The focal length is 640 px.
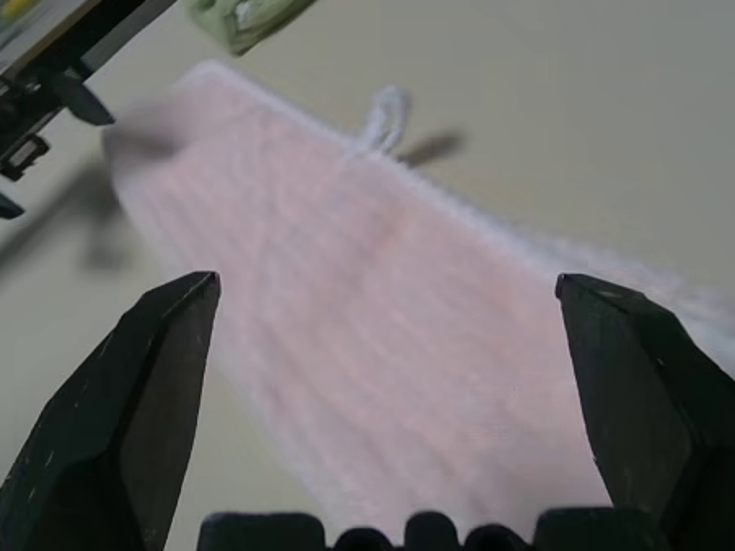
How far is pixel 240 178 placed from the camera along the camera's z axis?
36.5cm

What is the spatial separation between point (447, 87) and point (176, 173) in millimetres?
192

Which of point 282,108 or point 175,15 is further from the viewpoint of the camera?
point 175,15

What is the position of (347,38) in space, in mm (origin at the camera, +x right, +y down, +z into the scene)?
(-13, -157, 415)

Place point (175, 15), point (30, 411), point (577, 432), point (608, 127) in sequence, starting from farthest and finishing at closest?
point (175, 15)
point (30, 411)
point (608, 127)
point (577, 432)

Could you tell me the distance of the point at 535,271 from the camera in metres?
0.224

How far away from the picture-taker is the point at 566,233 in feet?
0.744

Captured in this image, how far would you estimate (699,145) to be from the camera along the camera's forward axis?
0.222m

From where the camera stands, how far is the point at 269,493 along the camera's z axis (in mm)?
220

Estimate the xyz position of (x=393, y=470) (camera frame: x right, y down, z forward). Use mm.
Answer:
(8, 60, 203)

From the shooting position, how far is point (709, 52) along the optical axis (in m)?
0.247

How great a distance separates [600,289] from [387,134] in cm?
22.0

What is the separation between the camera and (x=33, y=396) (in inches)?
13.09

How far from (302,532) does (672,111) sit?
0.226m

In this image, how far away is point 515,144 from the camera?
0.883ft

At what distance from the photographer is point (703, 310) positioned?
0.187 metres

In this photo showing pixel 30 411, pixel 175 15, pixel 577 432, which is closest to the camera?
pixel 577 432

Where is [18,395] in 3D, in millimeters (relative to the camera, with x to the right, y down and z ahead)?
(-193, 66, 342)

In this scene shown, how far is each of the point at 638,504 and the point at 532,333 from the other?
118mm

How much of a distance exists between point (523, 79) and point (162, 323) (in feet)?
0.797

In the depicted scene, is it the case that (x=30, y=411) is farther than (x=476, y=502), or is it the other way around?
(x=30, y=411)

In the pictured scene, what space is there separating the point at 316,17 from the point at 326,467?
0.359m
